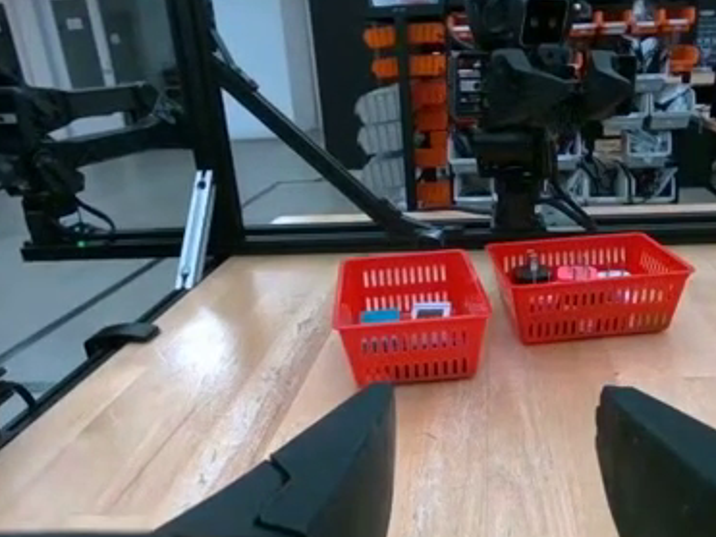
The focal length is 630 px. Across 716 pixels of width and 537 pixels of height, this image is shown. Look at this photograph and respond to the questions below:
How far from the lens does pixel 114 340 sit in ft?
1.943

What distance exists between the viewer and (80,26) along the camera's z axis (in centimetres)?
441.7

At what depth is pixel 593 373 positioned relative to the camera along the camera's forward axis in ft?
1.451

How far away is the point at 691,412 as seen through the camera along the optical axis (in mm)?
382

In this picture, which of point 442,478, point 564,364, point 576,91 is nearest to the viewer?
point 442,478

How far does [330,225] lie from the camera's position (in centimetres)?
83.8

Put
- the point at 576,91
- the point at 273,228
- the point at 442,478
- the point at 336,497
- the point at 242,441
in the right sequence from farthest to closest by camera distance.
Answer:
the point at 273,228
the point at 576,91
the point at 242,441
the point at 442,478
the point at 336,497

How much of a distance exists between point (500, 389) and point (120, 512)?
0.253 meters

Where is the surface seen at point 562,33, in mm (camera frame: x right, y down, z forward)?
(192, -220, 573)

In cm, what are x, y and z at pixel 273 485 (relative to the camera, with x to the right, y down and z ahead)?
(-0.9, 2.3, 6.7)

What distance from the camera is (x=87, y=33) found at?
442.8cm

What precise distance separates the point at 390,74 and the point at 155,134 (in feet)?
6.598

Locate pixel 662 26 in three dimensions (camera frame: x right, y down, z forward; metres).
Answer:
(1.015, -0.809, 1.993)

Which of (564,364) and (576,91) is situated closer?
(564,364)

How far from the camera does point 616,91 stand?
51.7 cm

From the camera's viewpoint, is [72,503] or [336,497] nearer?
[336,497]

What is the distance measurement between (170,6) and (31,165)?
28.3 centimetres

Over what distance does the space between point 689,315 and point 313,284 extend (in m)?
0.379

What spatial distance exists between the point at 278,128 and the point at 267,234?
0.497 ft

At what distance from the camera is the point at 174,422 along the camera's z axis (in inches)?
17.76

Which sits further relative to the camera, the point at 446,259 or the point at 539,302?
the point at 446,259

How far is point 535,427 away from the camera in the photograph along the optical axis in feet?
1.277

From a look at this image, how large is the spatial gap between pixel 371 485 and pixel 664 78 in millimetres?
2276
